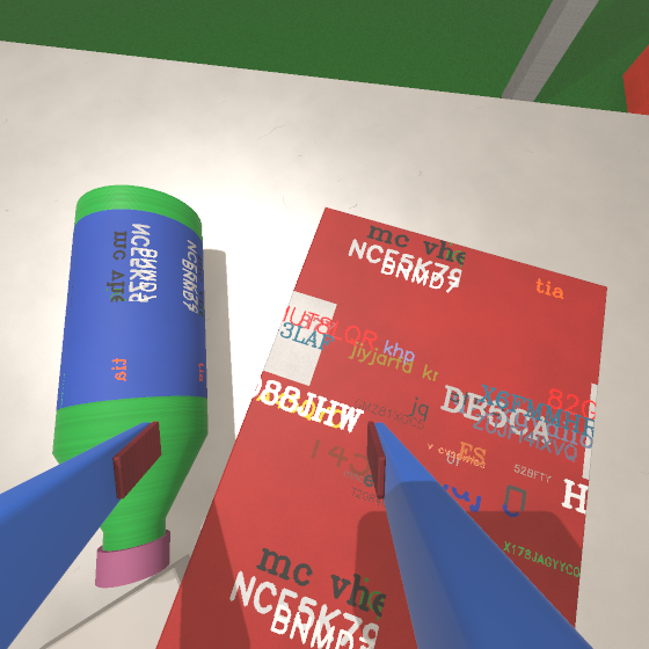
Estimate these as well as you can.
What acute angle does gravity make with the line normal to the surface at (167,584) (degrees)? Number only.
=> 0
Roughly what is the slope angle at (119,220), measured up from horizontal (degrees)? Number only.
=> 10
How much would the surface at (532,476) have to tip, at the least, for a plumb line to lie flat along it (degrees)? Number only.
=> 90
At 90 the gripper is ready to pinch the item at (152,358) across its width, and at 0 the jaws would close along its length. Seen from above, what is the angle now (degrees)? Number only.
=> 82
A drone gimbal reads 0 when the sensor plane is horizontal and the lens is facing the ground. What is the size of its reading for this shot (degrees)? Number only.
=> 17
